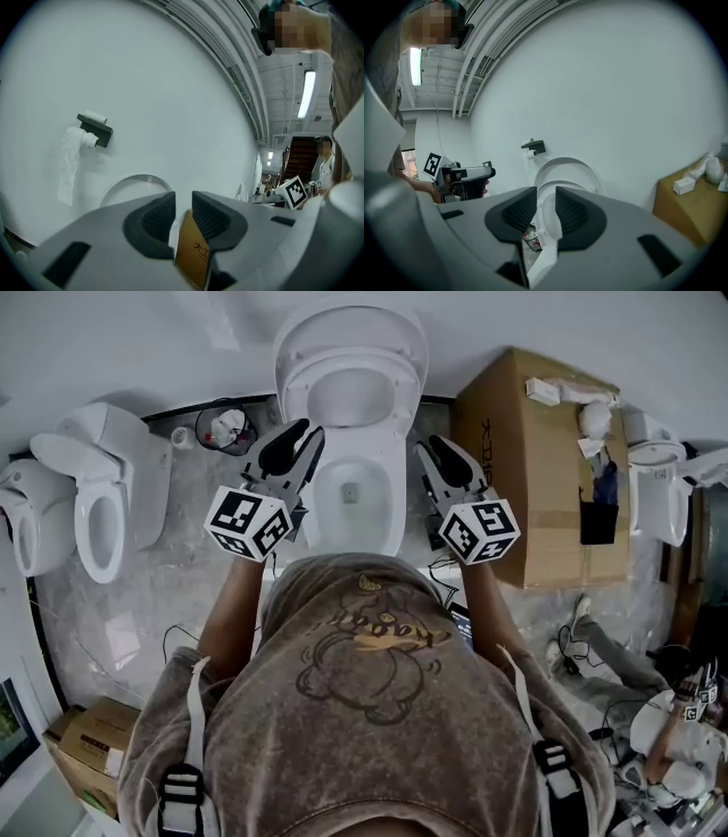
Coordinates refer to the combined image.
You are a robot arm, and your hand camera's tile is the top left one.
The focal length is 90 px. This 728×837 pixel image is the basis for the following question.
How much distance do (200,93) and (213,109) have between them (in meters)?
0.252

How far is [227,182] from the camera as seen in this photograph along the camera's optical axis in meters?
1.250

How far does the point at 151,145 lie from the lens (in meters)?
0.554

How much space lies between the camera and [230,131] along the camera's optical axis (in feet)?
4.265

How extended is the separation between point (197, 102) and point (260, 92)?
1380mm

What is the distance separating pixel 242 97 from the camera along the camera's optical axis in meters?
1.426

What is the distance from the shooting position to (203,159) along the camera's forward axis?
2.811 feet

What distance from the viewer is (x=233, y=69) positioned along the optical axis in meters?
1.089

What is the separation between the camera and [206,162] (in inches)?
35.20

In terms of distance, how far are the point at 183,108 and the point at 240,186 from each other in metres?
2.035

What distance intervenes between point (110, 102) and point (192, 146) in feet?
2.154

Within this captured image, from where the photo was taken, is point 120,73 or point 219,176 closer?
point 120,73

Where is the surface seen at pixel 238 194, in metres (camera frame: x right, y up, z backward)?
(1.257, -1.087, -1.681)

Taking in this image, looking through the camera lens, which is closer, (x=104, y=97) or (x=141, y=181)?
(x=141, y=181)

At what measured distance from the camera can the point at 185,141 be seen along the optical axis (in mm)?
722

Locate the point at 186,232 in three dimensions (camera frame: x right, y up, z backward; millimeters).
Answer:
(39, -783, -627)

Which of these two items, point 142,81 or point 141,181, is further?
point 142,81
